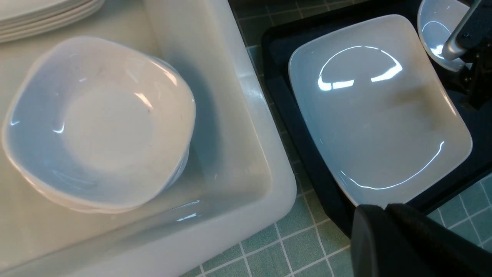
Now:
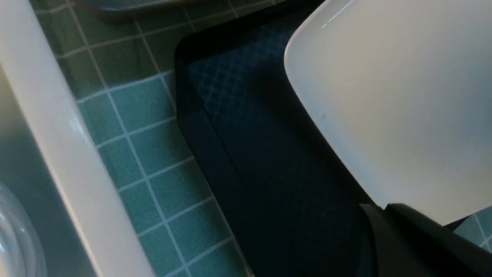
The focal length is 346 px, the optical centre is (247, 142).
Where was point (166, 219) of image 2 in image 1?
hidden
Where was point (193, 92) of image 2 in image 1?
[272, 61]
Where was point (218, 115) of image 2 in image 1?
[287, 80]
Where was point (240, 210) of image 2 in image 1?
[301, 138]
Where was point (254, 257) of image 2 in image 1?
[309, 171]
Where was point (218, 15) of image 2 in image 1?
[290, 15]
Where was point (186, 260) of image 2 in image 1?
hidden
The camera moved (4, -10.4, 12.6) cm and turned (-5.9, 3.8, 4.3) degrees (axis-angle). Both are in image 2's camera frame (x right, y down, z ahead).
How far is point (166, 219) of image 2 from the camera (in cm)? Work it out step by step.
In image 1: hidden, so can't triangulate
Estimated depth: about 28.5 cm
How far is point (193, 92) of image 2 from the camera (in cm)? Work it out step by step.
In image 1: (272, 61)
Lens distortion: small
With the camera's turn undone = (272, 61) rotated by (5.9, -3.8, -4.3) degrees = (242, 22)
Disparity in y = 22 - 92 = -70 px
Pixels from centre = 22 - 142 = -120 px
Depth = (focal length * move down - pixels from centre * move ahead) / disparity = (346 * (-10.4) - (-120) * 12.6) / (-70) = (-3598.4 - (-1512)) / (-70) = -2086.4 / (-70) = 29.8 cm
